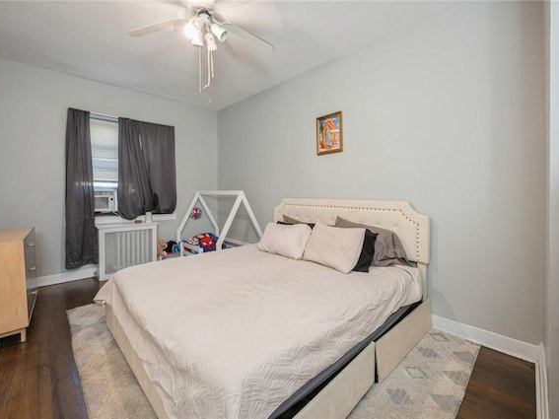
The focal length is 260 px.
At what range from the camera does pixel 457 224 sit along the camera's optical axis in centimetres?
205

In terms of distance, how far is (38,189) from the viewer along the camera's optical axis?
2.96 metres

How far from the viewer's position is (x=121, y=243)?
3473 millimetres

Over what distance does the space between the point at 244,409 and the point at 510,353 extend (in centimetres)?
203

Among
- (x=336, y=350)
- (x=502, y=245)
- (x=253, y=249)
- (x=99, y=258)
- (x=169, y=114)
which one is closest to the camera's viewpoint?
(x=336, y=350)

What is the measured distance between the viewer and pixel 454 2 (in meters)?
1.98

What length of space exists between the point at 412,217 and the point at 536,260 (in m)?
0.79

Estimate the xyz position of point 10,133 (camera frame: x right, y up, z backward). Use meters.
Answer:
(-3.02, 0.85, -2.77)

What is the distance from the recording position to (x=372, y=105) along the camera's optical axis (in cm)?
250

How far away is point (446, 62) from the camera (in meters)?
2.07

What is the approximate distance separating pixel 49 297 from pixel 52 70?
2.63 meters

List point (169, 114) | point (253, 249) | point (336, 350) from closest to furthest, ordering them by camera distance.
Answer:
point (336, 350)
point (253, 249)
point (169, 114)

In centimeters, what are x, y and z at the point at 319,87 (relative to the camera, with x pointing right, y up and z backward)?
(45, 139, -292)

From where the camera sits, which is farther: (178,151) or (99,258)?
(178,151)

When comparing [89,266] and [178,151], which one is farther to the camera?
[178,151]

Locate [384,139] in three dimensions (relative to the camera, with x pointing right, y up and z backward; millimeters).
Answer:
(981, 654, -2422)

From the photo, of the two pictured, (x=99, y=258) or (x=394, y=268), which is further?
(x=99, y=258)

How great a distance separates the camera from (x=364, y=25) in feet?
7.24

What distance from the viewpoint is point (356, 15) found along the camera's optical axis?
6.84ft

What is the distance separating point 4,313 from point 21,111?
2.32m

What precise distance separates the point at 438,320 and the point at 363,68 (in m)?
2.41

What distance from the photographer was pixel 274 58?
2.75 meters

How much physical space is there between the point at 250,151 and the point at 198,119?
120 centimetres
